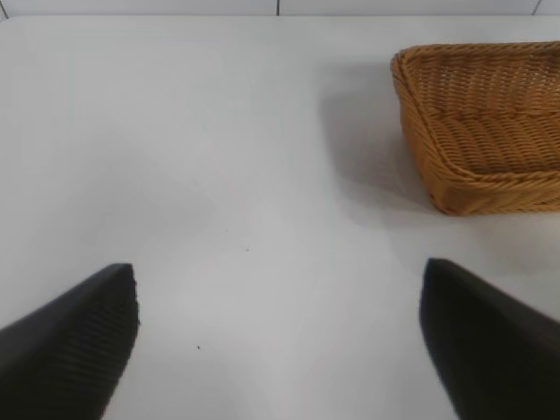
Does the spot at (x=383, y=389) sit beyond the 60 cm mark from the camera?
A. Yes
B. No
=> B.
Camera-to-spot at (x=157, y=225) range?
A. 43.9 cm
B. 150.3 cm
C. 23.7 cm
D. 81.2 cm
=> A.
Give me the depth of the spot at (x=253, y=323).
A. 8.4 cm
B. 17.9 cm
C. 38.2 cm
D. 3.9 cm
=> C.
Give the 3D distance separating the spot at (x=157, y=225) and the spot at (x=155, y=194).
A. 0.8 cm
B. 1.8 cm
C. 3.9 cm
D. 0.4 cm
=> C.
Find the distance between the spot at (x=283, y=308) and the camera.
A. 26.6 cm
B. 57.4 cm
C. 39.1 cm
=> C.
